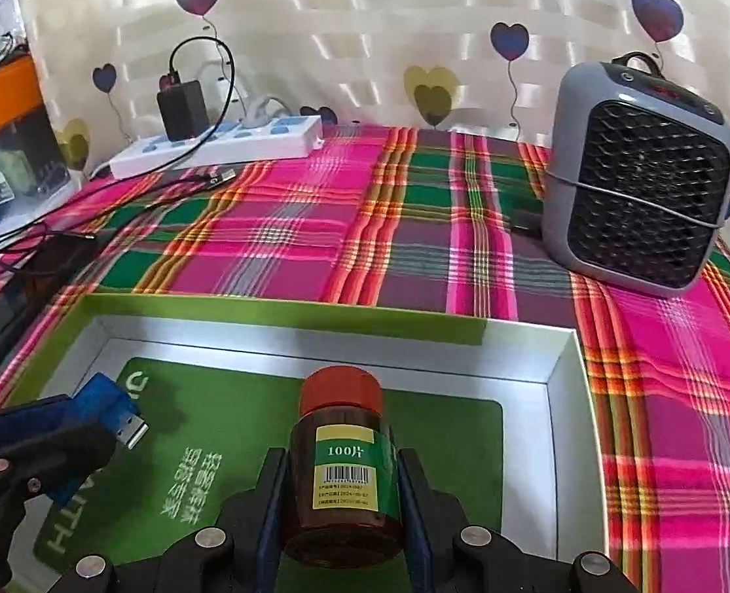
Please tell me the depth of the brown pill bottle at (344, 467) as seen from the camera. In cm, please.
Around 9.0 cm.

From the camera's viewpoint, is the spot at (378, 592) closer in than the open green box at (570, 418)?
Yep.

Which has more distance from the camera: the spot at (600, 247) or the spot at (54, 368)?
The spot at (600, 247).

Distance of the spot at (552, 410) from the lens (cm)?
Around 15.1 cm.

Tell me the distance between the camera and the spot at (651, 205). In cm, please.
Around 17.6 cm.

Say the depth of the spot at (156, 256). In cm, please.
Around 26.0 cm.

